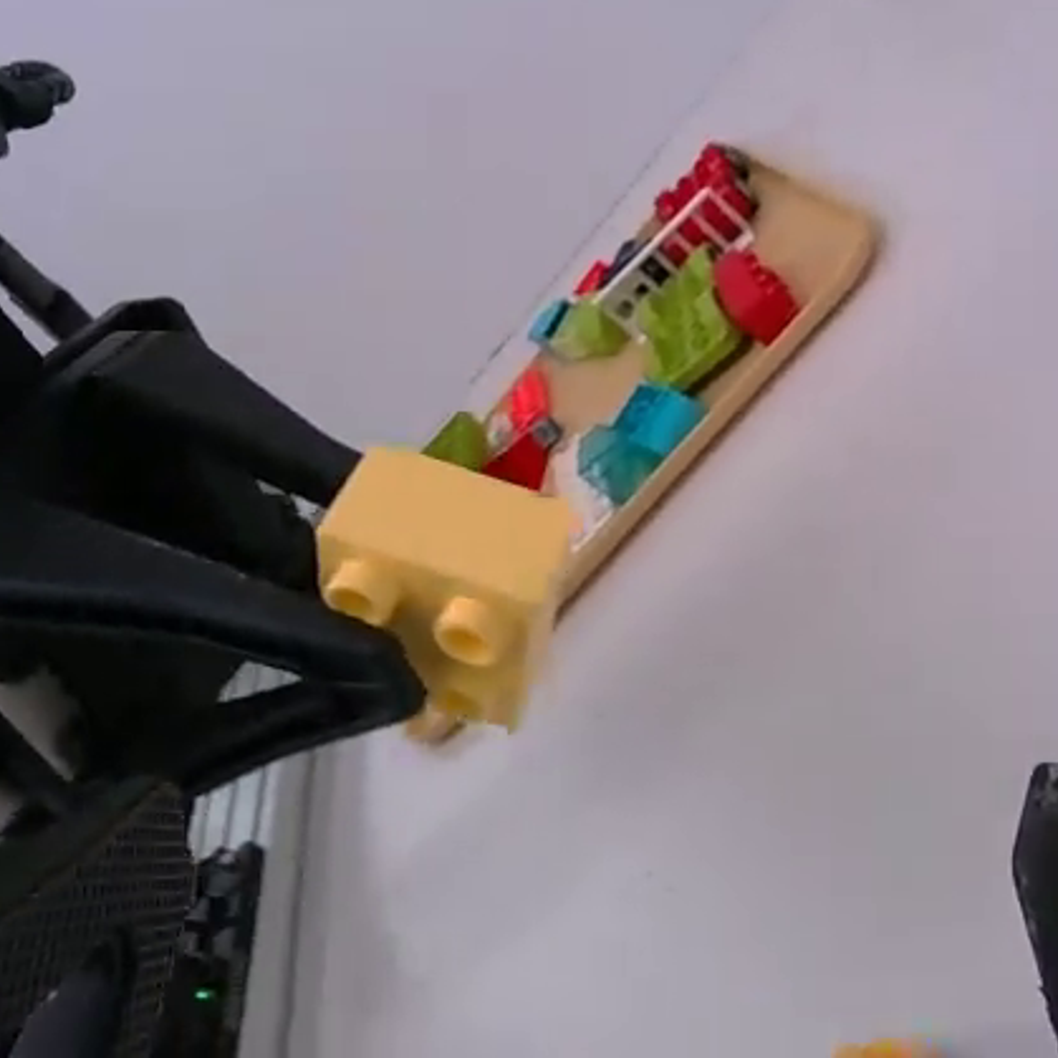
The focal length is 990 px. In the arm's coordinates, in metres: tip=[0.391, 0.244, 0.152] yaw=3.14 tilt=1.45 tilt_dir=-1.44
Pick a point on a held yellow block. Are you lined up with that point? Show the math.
Held yellow block: at (450, 566)
Spot straight below the gripper: right of the picture
Error right in the picture ~ -0.016 m
Error up in the picture ~ 0.043 m
Picture right, in the arm's axes = (cos(yaw), sin(yaw)) = (cos(3.14), sin(3.14)) = (-1.000, 0.002)
Picture up, in the arm's axes = (-sin(yaw), cos(yaw)) = (-0.002, -1.000)
Move = error right * picture right + error up * picture up = -0.016 * (-1.000, 0.002) + 0.043 * (-0.002, -1.000) = (0.016, -0.043) m
Goal = tip + move = (0.391, 0.244) + (0.016, -0.043) = (0.407, 0.201) m
Length of the move = sqrt(0.016**2 + (-0.043)**2) = 0.046 m
Lined up (within 0.02 m)? 0.046 >= 0.02, so no
